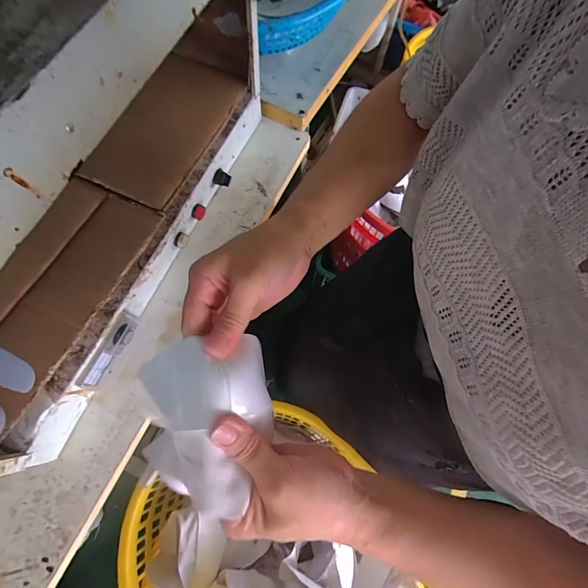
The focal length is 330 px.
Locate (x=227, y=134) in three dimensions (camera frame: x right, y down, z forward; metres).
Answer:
(-0.126, -0.304, 0.632)

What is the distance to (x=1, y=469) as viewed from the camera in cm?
40.2

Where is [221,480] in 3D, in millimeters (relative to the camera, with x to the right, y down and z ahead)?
(-46, 117, 209)

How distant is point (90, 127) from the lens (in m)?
0.33

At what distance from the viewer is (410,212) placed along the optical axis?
0.30 metres

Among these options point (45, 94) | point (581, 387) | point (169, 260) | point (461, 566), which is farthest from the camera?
point (169, 260)

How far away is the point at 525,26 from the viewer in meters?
0.17

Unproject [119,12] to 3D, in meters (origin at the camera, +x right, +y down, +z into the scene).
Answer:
(-0.164, -0.264, 0.312)

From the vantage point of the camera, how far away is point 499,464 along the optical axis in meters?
0.21

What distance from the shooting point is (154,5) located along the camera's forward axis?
354 mm

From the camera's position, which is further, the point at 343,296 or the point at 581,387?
the point at 343,296

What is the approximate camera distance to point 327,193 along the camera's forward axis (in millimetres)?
277

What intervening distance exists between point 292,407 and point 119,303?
382mm

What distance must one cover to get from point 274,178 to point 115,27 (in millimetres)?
409

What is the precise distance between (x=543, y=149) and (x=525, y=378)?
12.4 cm

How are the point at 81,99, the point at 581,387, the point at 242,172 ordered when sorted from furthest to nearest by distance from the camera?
1. the point at 242,172
2. the point at 81,99
3. the point at 581,387

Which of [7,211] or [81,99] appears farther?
[81,99]

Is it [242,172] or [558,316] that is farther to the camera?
[242,172]

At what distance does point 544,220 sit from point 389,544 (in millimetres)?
222

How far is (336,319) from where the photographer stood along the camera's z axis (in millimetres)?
372

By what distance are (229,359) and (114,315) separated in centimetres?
36.5

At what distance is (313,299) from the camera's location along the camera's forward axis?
1.274ft

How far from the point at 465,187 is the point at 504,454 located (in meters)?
0.17
